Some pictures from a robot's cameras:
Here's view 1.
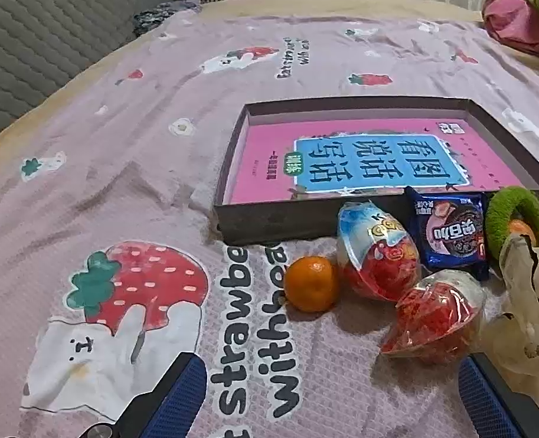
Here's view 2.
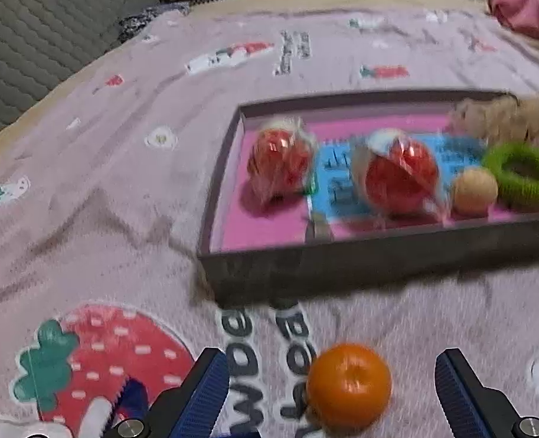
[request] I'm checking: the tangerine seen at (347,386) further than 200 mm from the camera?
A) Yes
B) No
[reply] B
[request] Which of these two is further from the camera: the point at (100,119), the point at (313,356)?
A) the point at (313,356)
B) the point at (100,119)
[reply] B
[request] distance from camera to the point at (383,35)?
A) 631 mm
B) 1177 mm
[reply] A
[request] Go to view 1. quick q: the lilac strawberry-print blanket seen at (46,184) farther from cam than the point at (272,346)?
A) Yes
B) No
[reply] A
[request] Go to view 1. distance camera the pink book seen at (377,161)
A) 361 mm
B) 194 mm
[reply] A
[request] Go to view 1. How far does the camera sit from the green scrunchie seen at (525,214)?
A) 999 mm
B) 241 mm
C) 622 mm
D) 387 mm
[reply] B
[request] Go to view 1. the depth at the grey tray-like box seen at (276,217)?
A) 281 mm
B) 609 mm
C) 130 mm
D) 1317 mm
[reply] A
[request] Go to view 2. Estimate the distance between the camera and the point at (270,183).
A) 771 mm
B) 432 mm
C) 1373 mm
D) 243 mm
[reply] D
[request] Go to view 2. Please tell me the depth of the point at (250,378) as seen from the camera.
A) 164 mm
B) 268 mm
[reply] A
